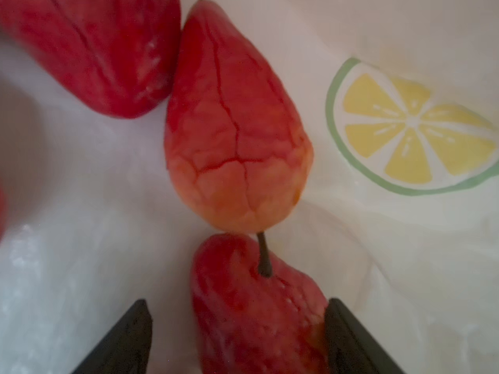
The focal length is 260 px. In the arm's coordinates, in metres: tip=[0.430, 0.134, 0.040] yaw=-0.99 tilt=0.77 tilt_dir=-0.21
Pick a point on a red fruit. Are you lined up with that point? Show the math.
Red fruit: at (261, 342)
Going straight down, the gripper lands at: (234, 315)
Offset right in the image ≈ -0.004 m
Offset up in the image ≈ 0.000 m
Image right, in the arm's axes = (cos(yaw), sin(yaw)) = (cos(-0.99), sin(-0.99)) = (0.549, -0.836)
Image up, in the arm's axes = (-sin(yaw), cos(yaw)) = (0.836, 0.549)
Move = offset right * image right + offset up * image up = -0.004 * (0.549, -0.836) + 0.000 * (0.836, 0.549) = (-0.002, 0.003) m
New position = tip + move = (0.430, 0.134) + (-0.002, 0.003) = (0.428, 0.137) m
Distance to move = sqrt((-0.002)^2 + 0.003^2) = 0.004 m
Lined up (within 0.02 m)? 0.004 < 0.02, so yes
